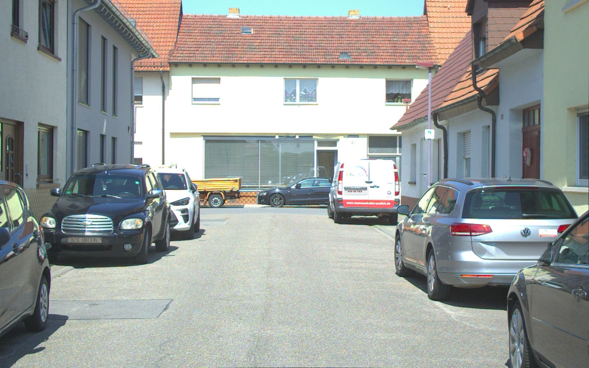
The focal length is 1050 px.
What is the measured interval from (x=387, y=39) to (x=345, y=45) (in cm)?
214

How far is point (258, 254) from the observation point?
19.0 metres

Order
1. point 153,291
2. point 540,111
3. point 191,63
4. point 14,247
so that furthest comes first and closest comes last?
point 191,63, point 540,111, point 153,291, point 14,247

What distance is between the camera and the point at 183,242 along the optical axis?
73.3ft

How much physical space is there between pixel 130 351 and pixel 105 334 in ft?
3.59

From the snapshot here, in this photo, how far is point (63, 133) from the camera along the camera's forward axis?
79.5 feet

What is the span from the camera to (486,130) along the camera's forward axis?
24.6m

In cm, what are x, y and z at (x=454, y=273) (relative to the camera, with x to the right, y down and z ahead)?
(185, 105, 1202)

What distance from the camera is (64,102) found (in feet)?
78.6

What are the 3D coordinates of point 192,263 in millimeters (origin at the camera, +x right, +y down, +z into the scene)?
(-1647, 1361, 17359)

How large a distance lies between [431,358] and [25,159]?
13977 mm

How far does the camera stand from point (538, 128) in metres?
20.7

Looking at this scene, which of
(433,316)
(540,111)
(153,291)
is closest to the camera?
(433,316)

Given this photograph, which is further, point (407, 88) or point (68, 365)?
point (407, 88)

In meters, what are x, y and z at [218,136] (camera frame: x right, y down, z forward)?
(-3.44, -2.02, 48.92)

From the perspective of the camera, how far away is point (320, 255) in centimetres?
1916

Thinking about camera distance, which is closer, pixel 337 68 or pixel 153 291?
pixel 153 291

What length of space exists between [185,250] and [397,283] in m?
6.70

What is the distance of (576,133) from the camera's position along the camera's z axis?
16860mm

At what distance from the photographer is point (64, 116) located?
78.5 feet

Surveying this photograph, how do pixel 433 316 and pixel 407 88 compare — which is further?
pixel 407 88

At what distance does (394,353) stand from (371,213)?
21.1 metres

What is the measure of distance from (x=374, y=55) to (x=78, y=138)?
84.7ft
